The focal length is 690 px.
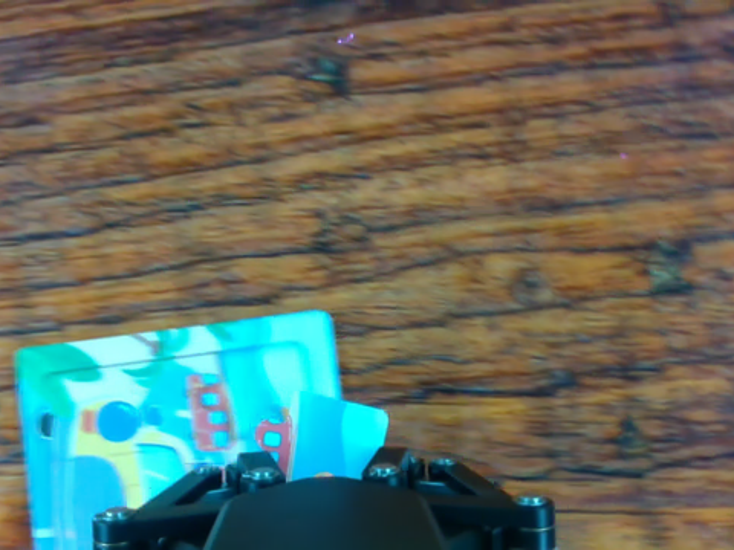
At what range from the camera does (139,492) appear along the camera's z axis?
30.9cm

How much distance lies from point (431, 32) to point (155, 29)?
0.133 meters

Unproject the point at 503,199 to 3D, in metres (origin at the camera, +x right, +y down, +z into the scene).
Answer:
(0.063, -0.035, 0.322)

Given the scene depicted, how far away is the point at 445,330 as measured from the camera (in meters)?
0.317

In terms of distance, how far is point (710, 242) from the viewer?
1.044ft

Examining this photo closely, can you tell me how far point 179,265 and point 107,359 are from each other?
2.17 inches

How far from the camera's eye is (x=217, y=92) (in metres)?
0.330

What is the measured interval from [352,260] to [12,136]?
6.95 inches

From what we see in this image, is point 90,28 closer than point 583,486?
No

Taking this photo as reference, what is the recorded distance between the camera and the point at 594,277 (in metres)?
0.318

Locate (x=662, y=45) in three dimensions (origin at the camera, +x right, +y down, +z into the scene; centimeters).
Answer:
(13.5, -10.5, 32.6)

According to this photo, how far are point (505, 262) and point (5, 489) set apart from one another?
10.09 inches

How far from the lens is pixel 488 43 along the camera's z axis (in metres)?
0.328

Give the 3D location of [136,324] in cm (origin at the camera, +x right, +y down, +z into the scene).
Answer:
(-10.9, 2.3, 32.1)

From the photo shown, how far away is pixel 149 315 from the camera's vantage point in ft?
1.055

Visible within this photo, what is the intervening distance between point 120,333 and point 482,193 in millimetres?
182

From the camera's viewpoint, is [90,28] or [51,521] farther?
[90,28]

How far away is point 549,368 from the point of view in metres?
0.315

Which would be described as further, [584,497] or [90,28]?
[90,28]

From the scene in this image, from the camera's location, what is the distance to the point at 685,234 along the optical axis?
319mm

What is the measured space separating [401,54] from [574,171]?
97mm
